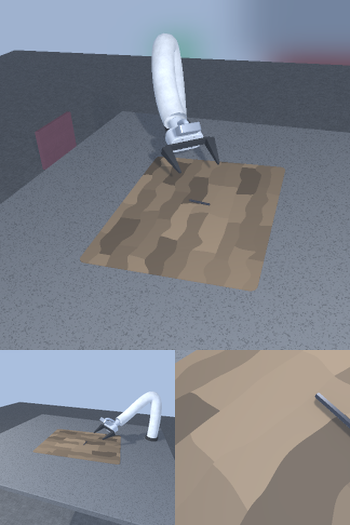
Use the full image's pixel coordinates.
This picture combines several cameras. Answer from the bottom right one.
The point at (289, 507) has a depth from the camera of 138 millimeters.
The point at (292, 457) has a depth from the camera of 158 millimeters.
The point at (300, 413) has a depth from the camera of 180 millimeters.
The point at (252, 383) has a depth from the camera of 207 millimeters.
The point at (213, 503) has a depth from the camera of 147 millimeters.
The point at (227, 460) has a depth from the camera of 164 millimeters.
